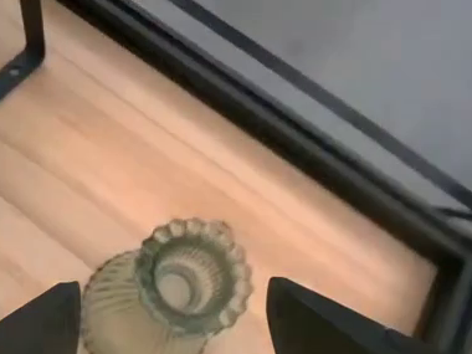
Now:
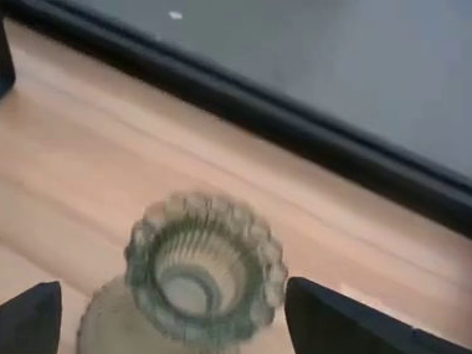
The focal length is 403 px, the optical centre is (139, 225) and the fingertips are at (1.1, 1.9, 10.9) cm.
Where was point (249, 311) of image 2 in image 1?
[219, 315]
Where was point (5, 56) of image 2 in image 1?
[38, 29]
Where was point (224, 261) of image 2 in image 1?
[208, 269]
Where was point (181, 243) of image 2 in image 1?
[178, 251]
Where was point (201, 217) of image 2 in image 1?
[196, 239]
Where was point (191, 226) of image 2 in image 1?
[187, 243]
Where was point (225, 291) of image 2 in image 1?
[205, 293]
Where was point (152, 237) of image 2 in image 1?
[157, 249]
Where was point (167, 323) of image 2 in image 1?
[158, 315]
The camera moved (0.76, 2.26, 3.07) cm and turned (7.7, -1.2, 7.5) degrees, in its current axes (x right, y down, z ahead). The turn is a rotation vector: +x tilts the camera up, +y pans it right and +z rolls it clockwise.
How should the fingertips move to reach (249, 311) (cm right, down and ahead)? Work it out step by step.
Same point in image 1: (219, 315)
Lens distortion: small
With the camera's turn undone = (219, 315) rotated by (-7.7, 1.2, -7.5) degrees = (246, 362)
Shift in y = 362 − 311 = 51 px
Pixels from centre = 362 − 225 = 137 px
Depth = (focal length × move down − pixels from centre × move ahead) / shift = (403 × 2.26 − 137 × 3.07) / 51 = (910.78 − 420.59) / 51 = 490.19 / 51 = 9.6 cm
Right of the camera = (x − centre x) × depth / focal length = (249 − 139) × 9.6 / 403 = 2.6 cm
Down from the camera = (y − centre y) × depth / focal length = (311 − 225) × 9.6 / 403 = 2.0 cm
From the fingertips = (right, down, depth) − fingertips = (2.6, 2.0, 9.6) − (1.1, 1.9, 10.9) = (1.5, 0.1, -1.3) cm
Between the fingers? yes
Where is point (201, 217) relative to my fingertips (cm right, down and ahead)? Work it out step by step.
Same point in image 1: (196, 239)
Lens distortion: small
With the camera's turn undone = (196, 239) rotated by (-7.7, 1.2, -7.5) degrees = (210, 285)
Shift in y = 285 − 217 = 68 px
Pixels from centre = 285 − 225 = 60 px
Depth = (focal length × move down − pixels from centre × move ahead) / shift = (403 × 2.26 − 60 × 3.07) / 68 = (910.78 − 184.2) / 68 = 726.58 / 68 = 10.7 cm
Right of the camera = (x − centre x) × depth / focal length = (201 − 139) × 10.7 / 403 = 1.6 cm
Down from the camera = (y − centre y) × depth / focal length = (217 − 225) × 10.7 / 403 = -0.2 cm
From the fingertips = (right, down, depth) − fingertips = (1.6, -0.2, 10.7) − (1.1, 1.9, 10.9) = (0.5, -2.1, -0.2) cm
Between the fingers? no
